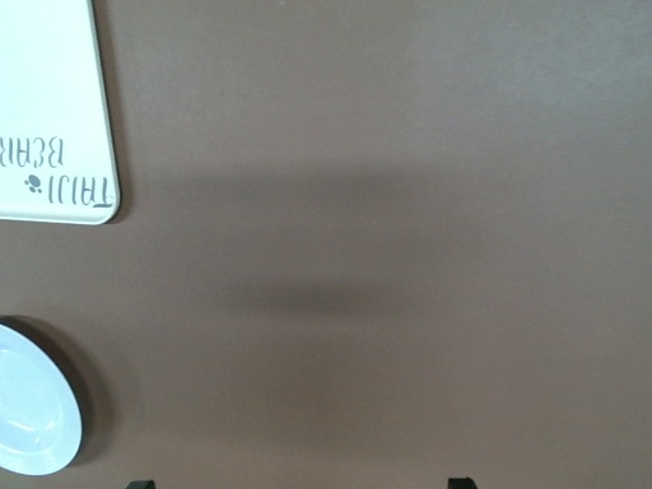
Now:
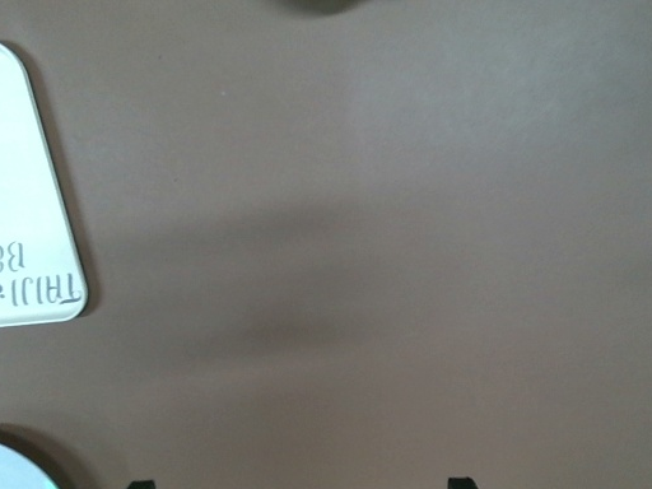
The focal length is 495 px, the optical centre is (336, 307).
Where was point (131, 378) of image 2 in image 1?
[152, 294]
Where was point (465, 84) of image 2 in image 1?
[551, 24]
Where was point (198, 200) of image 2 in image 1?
[240, 118]
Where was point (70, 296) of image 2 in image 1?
[103, 200]
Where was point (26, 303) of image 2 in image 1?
[60, 202]
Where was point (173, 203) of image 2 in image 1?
[215, 118]
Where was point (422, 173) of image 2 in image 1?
[483, 122]
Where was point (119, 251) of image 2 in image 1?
[155, 161]
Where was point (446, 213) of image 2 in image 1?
[502, 171]
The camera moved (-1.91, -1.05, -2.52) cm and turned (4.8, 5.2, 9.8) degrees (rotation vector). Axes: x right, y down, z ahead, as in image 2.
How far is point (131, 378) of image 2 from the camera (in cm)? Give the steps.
Match in image 1: (152, 294)
Lens distortion: small
Corrected for the turn = (152, 294) rotated by (-4.8, -5.2, -9.8) degrees = (102, 373)
Shift in x = 102 - 131 = -29 px
Pixels from centre = 102 - 336 = -234 px
Depth = (focal length * move right - pixels from centre * move ahead) / shift = (495 * (-1.91) - (-234) * (-2.52)) / (-29) = (-945.45 - 589.68) / (-29) = -1535.13 / (-29) = 52.9 cm
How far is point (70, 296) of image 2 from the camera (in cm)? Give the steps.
Match in image 1: (103, 200)
Lens distortion: small
Corrected for the turn = (103, 200) rotated by (-4.8, -5.2, -9.8) degrees = (37, 285)
Shift in x = 37 - 70 = -33 px
Pixels from centre = 37 - 336 = -299 px
Depth = (focal length * move right - pixels from centre * move ahead) / shift = (495 * (-1.91) - (-299) * (-2.52)) / (-33) = (-945.45 - 753.48) / (-33) = -1698.93 / (-33) = 51.5 cm
